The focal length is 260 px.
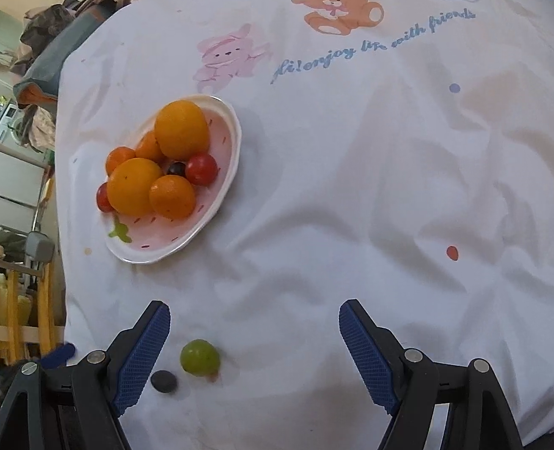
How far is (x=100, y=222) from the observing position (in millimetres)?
276

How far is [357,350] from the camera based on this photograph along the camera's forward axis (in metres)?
0.09

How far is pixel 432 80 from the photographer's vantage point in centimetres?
17.3

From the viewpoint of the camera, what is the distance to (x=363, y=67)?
20.6 centimetres

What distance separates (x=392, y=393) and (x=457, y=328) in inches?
3.78

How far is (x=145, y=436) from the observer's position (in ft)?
0.53

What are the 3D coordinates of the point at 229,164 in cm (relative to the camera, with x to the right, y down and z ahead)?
(-4.0, -5.3, 21.8)

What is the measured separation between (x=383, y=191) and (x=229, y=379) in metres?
0.18

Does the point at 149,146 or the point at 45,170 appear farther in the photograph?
the point at 45,170

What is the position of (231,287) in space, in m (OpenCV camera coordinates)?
(-0.035, 0.049, 0.197)

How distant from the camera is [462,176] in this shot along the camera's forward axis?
0.481 ft

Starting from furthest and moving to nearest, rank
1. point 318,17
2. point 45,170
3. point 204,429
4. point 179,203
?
point 45,170, point 318,17, point 179,203, point 204,429

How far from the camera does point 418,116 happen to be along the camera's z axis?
172 millimetres

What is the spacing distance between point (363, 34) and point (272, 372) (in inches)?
13.05

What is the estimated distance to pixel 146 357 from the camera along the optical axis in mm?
76

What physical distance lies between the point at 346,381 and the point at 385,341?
0.07 m

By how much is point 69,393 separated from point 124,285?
0.22m

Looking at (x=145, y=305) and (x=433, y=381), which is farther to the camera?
(x=145, y=305)

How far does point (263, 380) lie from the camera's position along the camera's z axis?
0.522 feet

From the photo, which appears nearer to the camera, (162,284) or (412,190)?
(412,190)

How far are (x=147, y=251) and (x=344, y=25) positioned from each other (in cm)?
33.2

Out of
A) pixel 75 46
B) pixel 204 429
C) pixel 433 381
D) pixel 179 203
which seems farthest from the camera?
pixel 75 46

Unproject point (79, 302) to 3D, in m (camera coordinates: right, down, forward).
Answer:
(-0.239, 0.093, 0.241)
